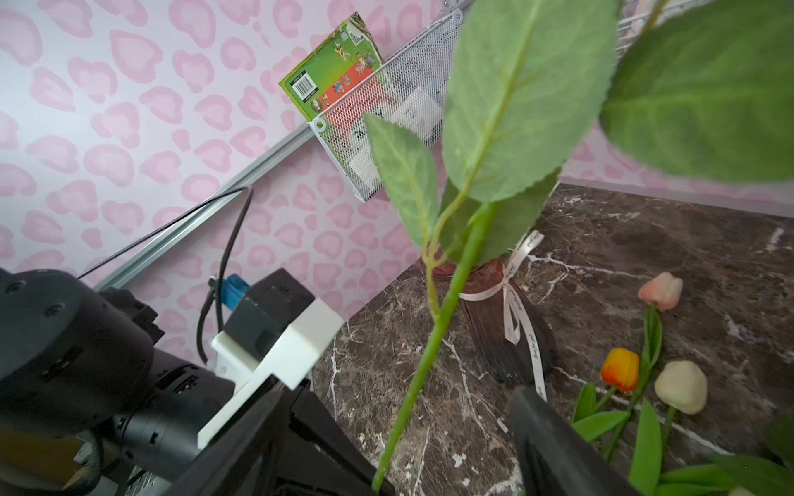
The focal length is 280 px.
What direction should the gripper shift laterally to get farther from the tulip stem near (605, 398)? left
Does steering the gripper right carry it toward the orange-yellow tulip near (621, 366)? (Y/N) Y
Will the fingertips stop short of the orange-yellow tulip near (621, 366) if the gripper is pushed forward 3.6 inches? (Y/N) Y
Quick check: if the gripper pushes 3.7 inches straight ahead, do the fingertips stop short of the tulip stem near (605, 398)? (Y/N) Y
